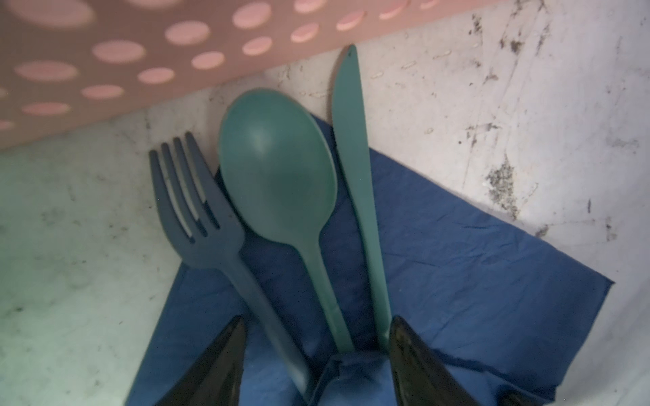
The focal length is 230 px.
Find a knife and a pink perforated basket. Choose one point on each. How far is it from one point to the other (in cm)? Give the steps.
Knife: pixel (351, 148), depth ≈ 9.5 cm
Pink perforated basket: pixel (141, 70), depth ≈ 5.9 cm
Difference across the image ≈ 6.0 cm
Depth difference = 9.5 - 5.9 = 3.6 cm
Distance = sqrt(difference across the image^2 + depth difference^2) = sqrt(6.0^2 + 3.6^2) = 7.0 cm
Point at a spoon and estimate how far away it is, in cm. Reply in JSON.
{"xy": [278, 168], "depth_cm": 8.2}
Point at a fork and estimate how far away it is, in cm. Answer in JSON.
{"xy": [197, 207], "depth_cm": 7.9}
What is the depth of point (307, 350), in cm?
10.2
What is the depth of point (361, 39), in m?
0.090
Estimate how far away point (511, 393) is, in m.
0.118
